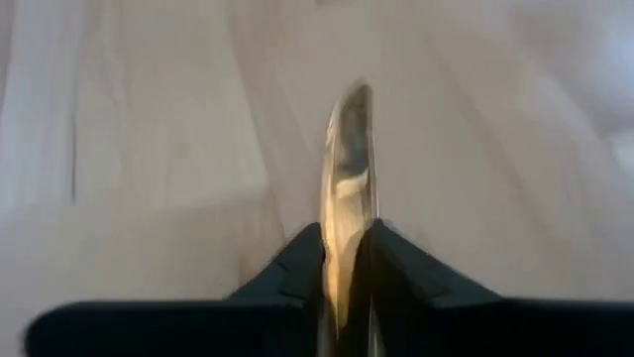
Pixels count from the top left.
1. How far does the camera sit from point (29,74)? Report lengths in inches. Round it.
About 5 in from the camera.
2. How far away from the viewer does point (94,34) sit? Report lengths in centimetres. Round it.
I'd estimate 13 cm.
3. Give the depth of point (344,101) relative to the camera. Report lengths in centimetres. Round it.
13 cm from the camera.
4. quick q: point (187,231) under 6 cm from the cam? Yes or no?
No.
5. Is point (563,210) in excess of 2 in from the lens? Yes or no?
Yes.
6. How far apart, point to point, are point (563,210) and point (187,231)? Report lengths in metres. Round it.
Best guess: 0.13 m.
